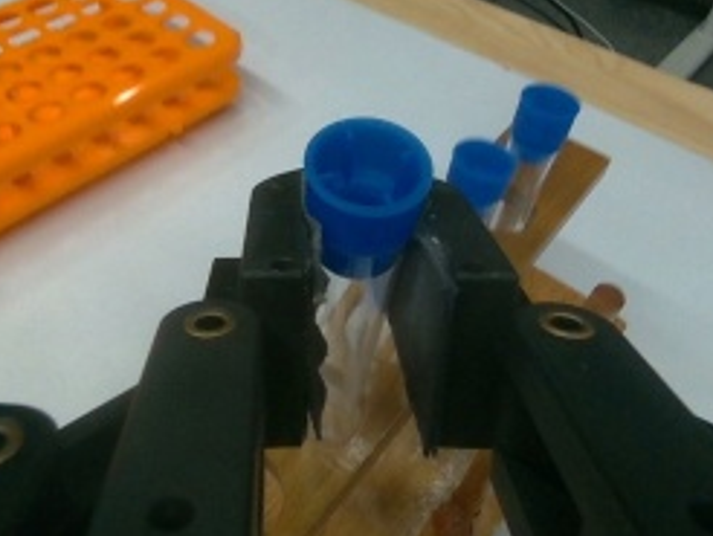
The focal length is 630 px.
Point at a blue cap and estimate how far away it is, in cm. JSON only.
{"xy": [369, 175], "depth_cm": 8.6}
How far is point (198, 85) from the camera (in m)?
0.348
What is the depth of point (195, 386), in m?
0.061
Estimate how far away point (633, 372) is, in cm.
6.2
